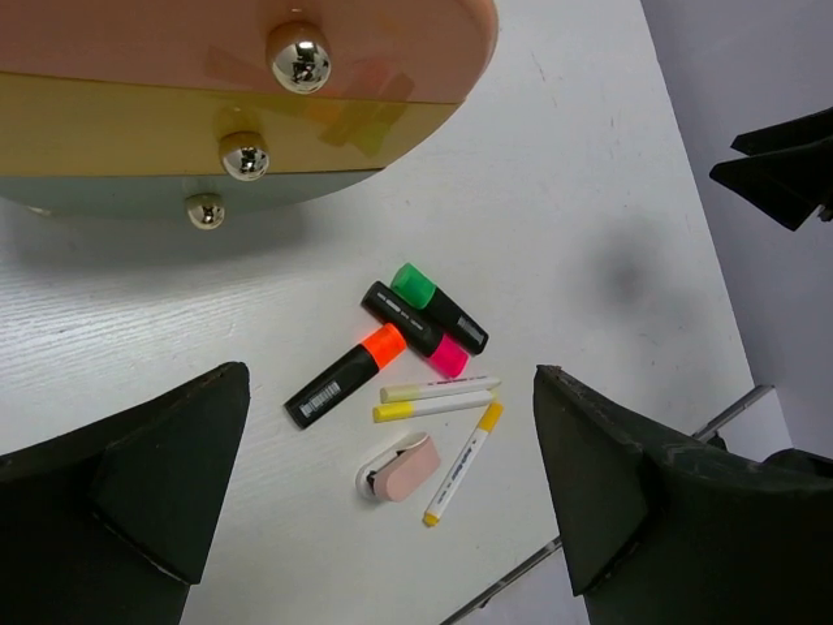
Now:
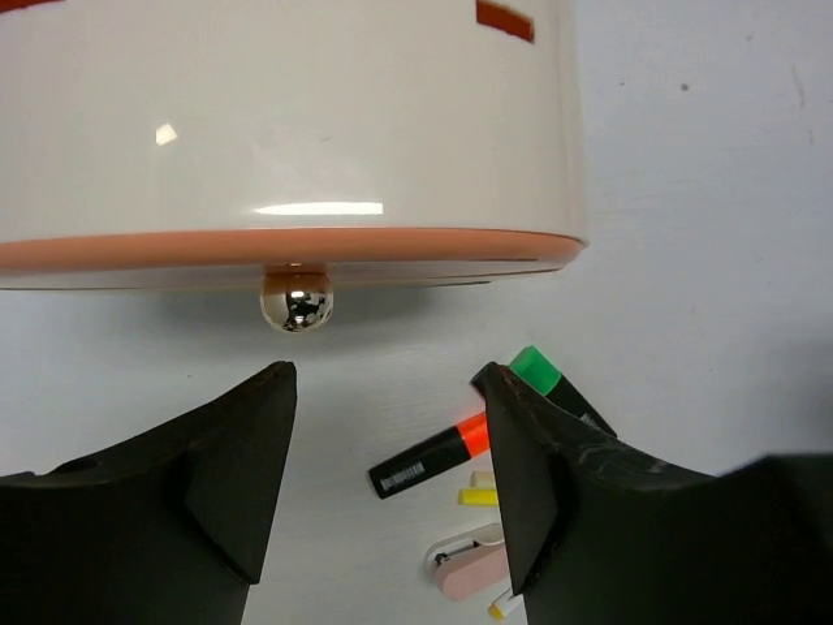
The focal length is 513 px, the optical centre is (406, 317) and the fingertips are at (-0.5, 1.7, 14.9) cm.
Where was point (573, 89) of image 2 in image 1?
out of view
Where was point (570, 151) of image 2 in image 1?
out of view
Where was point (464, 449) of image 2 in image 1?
[372, 362]
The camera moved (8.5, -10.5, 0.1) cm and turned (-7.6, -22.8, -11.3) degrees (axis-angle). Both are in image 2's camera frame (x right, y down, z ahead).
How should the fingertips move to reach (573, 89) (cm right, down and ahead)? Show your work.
Same point in image 1: out of view, so can't triangulate
Depth ≈ 17.4 cm
Right of the camera = (x - centre x) · depth / focal length = (573 - 406) · 17.4 / 513 = 5.7 cm
Down from the camera = (y - centre y) · depth / focal length = (89 - 317) · 17.4 / 513 = -7.7 cm
Offset = (right, down, depth) - fingertips = (5.7, -7.7, 17.4) - (-0.5, 1.7, 14.9) = (6.2, -9.4, 2.5) cm
If I closed now, would that point be between the fingertips? no
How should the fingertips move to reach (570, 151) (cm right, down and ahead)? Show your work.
Same point in image 1: out of view, so can't triangulate
Depth ≈ 16.5 cm
Right of the camera = (x - centre x) · depth / focal length = (570 - 406) · 16.5 / 513 = 5.3 cm
Down from the camera = (y - centre y) · depth / focal length = (151 - 317) · 16.5 / 513 = -5.3 cm
Offset = (right, down, depth) - fingertips = (5.3, -5.3, 16.5) - (-0.5, 1.7, 14.9) = (5.8, -7.0, 1.6) cm
If I closed now, would that point be between the fingertips? no
